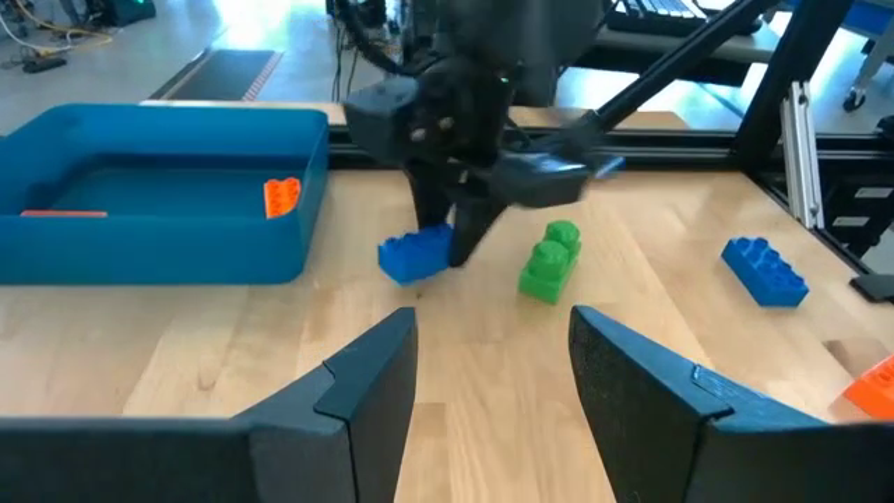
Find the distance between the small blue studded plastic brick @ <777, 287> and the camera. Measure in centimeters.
Maybe 34.7 cm.
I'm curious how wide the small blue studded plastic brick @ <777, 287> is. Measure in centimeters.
3.9 cm or so.
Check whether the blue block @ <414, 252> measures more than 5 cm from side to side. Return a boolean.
false
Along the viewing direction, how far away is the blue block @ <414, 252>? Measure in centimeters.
It's about 32.5 cm away.
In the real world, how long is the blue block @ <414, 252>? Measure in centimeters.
Probably 5.1 cm.
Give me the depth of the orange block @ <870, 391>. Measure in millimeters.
281 mm from the camera.
